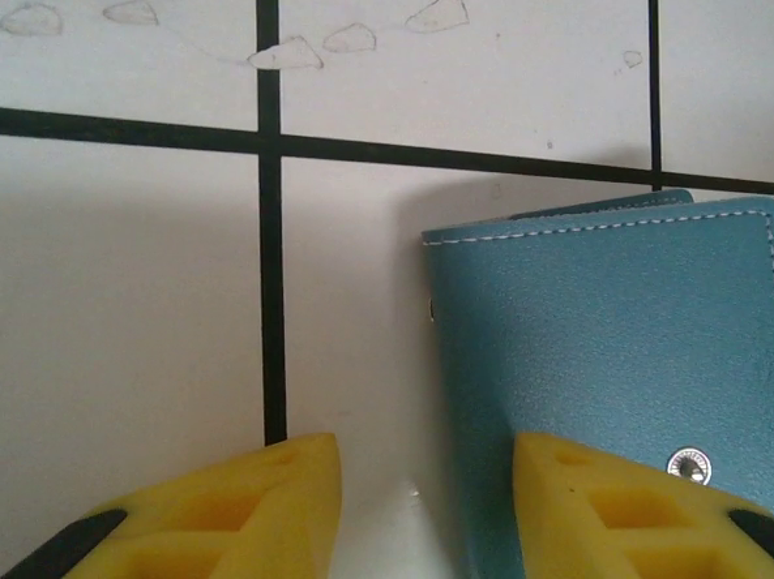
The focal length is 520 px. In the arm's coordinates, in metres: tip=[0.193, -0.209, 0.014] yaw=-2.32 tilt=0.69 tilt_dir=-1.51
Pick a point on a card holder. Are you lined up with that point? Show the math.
Card holder: at (614, 344)
Where the gripper would land, going straight down: (403, 444)
Error right in the image ≈ 0.034 m
Error up in the image ≈ 0.019 m
Image right, in the arm's axes = (cos(yaw), sin(yaw)) = (cos(-2.32), sin(-2.32)) = (-0.681, -0.732)
Image up, in the arm's axes = (-sin(yaw), cos(yaw)) = (0.732, -0.681)
Move = error right × image right + error up × image up = 0.034 × (-0.681, -0.732) + 0.019 × (0.732, -0.681) = (-0.009, -0.038) m
New position = tip + move = (0.193, -0.209) + (-0.009, -0.038) = (0.184, -0.247) m
Length of the move = √((-0.009)² + (-0.038)²) = 0.039 m
Lined up (within 0.02 m)? 0.039 ≥ 0.02, so no
